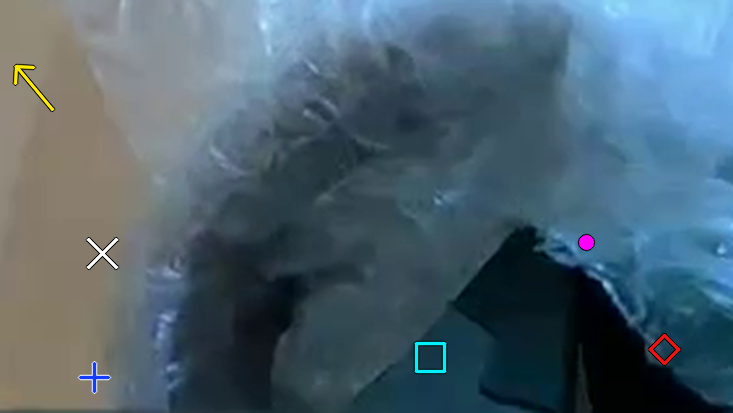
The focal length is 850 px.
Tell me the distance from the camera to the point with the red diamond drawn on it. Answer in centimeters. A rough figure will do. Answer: 7 centimeters
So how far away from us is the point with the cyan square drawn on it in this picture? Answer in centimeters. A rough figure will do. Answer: 7 centimeters
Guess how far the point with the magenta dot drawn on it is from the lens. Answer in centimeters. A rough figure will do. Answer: 9 centimeters
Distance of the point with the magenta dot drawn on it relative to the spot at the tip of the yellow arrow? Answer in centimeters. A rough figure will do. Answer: 13 centimeters
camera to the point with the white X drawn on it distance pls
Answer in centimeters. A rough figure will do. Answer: 18 centimeters
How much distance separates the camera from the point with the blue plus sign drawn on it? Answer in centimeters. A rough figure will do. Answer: 17 centimeters
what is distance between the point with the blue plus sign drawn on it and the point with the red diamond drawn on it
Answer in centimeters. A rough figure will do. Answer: 13 centimeters
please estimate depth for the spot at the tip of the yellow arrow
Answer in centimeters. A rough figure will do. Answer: 18 centimeters
